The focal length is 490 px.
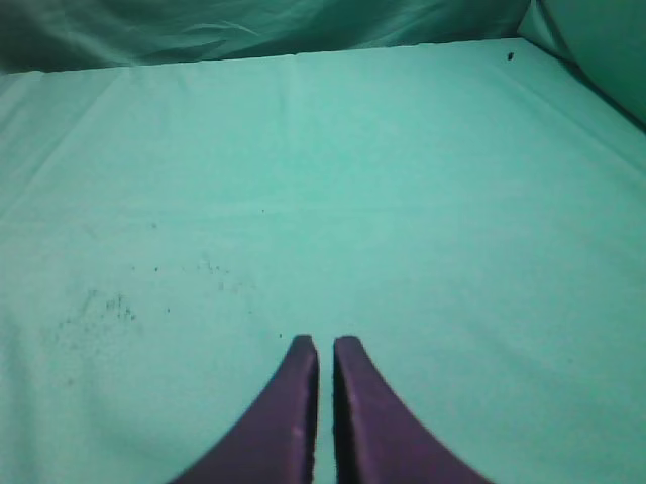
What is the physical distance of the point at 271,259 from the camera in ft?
1.135

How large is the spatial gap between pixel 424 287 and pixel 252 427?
0.248 m

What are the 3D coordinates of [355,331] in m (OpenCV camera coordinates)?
(0.018, 0.063, 0.291)

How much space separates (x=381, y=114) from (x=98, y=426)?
37.4 cm

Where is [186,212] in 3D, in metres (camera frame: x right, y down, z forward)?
(-0.112, -0.009, 0.400)

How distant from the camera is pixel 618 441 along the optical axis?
22.9cm

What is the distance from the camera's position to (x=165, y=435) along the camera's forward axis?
0.249 metres

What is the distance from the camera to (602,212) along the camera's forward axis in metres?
0.357

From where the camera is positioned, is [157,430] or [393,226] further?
[393,226]

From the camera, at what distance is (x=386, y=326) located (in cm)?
29.2

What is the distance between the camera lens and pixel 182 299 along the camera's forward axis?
322mm

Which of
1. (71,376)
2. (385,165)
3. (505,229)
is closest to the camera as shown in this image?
(71,376)

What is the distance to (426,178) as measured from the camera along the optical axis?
0.410 metres

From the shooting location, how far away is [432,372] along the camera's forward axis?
0.870 ft

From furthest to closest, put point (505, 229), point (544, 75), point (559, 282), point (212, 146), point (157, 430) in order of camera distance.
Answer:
1. point (544, 75)
2. point (212, 146)
3. point (505, 229)
4. point (559, 282)
5. point (157, 430)

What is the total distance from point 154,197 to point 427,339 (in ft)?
0.856

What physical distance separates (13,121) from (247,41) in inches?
12.26

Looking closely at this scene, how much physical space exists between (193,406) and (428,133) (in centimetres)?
32.2

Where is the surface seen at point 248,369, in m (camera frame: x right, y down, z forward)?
(-0.042, 0.081, 0.276)

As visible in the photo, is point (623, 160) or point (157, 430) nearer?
point (157, 430)

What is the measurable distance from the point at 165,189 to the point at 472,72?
0.369m

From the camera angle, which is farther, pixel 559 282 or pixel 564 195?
pixel 564 195

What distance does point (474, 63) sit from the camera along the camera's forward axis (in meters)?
0.592
